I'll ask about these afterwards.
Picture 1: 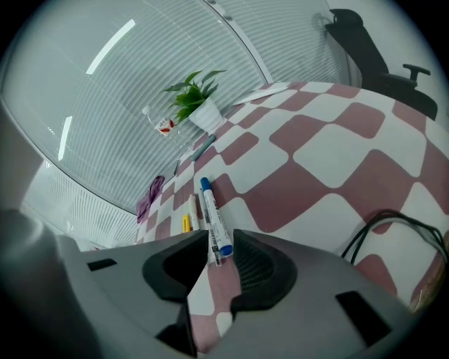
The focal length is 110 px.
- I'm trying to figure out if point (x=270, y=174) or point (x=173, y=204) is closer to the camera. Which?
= point (x=270, y=174)
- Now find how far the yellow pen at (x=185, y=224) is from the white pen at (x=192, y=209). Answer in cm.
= 3.1
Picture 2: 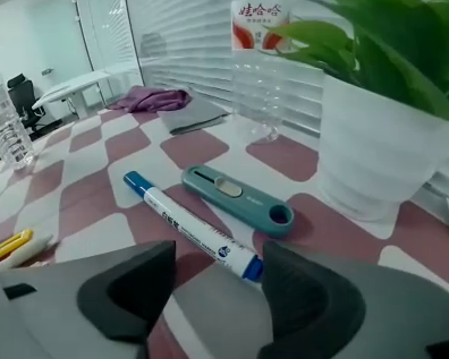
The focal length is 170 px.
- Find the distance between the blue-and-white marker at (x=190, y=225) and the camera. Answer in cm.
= 11.8
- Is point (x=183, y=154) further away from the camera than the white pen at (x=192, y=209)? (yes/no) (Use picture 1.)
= Yes
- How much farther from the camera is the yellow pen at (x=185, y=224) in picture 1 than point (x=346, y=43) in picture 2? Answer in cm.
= 12.2
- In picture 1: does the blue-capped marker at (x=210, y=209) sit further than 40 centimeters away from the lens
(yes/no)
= No
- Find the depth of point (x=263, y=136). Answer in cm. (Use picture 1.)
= 19.1
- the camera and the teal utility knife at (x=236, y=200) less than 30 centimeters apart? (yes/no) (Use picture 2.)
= Yes
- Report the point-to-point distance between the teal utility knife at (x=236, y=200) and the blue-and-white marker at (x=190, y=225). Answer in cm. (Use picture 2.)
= 3.9
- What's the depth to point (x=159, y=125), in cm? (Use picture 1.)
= 30.7
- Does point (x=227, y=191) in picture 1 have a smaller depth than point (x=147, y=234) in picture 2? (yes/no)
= No
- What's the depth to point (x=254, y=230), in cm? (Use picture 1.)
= 11.8
